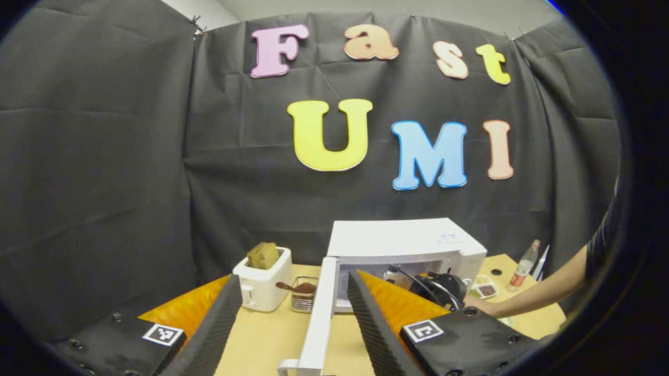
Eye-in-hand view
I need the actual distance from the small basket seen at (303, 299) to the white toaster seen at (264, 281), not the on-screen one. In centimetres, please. 13.8 centimetres
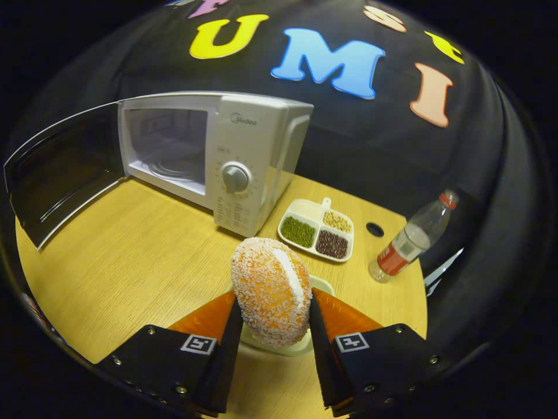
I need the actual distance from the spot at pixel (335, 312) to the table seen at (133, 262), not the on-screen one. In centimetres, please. 30.4 centimetres
